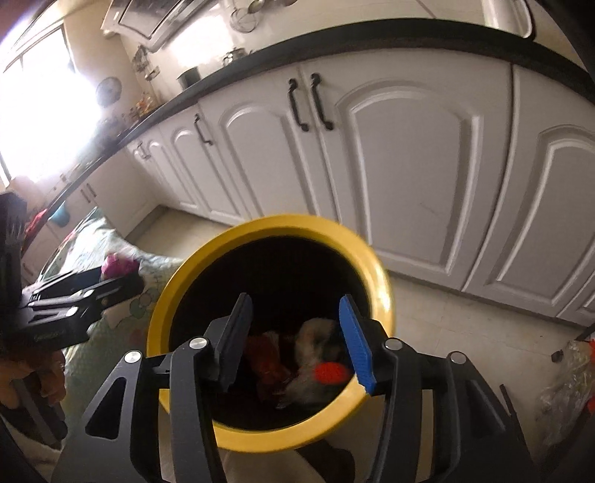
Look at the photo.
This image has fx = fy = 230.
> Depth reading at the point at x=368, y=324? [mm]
The depth of the point at x=368, y=324 is 90 mm.
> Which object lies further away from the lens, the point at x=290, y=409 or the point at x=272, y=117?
Between the point at x=290, y=409 and the point at x=272, y=117, the one lying at greater depth is the point at x=272, y=117.
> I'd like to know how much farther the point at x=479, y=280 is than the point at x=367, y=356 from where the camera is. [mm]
The point at x=479, y=280 is farther from the camera than the point at x=367, y=356 by 381 mm.
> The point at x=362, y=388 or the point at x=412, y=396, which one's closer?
When the point at x=412, y=396 and the point at x=362, y=388 are compared by distance to the camera, the closer is the point at x=412, y=396.
